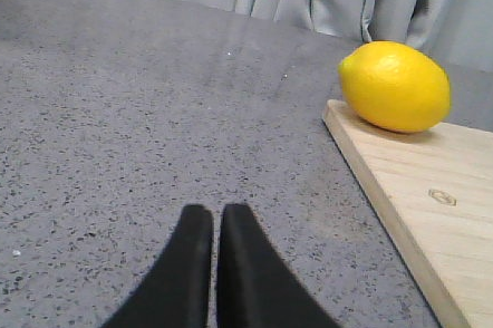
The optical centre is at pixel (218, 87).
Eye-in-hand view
[request] Output the position of the lemon relative to the camera: x, y, z in centimeters, axes x right, y down, z forward.
[reply] (12.4, 0.0, 38.9)
